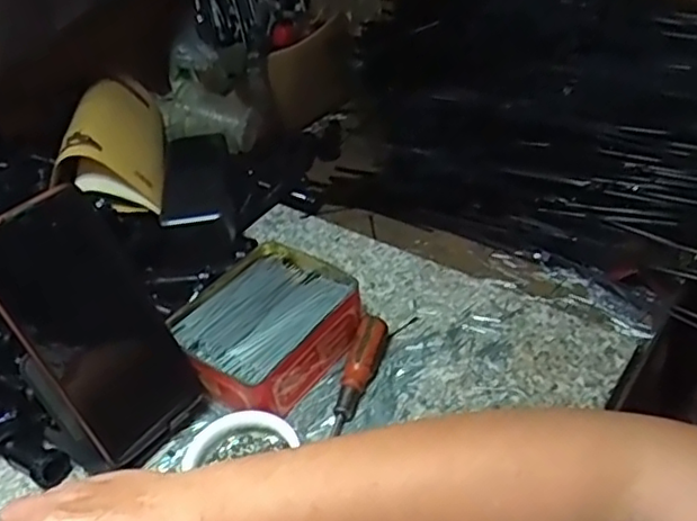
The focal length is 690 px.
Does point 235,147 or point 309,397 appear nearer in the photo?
point 309,397

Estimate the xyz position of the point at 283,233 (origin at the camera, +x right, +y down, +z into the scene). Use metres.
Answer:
(-0.061, -0.025, 0.652)

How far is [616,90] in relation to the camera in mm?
627

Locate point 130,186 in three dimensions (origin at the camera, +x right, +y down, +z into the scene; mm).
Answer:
(-182, -62, 589)

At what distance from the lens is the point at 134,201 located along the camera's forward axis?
0.591 metres

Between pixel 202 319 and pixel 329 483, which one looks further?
pixel 202 319

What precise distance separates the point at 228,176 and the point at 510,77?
0.284 metres

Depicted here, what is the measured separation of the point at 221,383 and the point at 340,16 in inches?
21.79

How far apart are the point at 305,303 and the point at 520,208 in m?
0.233

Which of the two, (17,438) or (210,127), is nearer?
(17,438)

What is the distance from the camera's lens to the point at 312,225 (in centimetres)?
65.3

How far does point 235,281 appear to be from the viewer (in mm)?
542

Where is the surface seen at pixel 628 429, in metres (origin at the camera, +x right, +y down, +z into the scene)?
(0.128, 0.077, 0.311)

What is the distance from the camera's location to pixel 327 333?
1.614ft

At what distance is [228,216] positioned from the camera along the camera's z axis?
593 millimetres

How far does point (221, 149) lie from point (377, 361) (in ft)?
0.857

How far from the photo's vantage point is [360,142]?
76.7 centimetres

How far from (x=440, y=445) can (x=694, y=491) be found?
10.8 centimetres

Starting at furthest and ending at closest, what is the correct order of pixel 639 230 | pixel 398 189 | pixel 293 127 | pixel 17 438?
pixel 293 127
pixel 398 189
pixel 639 230
pixel 17 438

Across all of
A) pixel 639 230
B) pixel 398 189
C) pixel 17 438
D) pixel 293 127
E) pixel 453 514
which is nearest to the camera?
pixel 453 514

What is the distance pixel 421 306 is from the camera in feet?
1.830

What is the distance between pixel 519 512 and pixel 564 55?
0.488 metres

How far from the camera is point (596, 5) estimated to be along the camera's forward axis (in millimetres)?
648
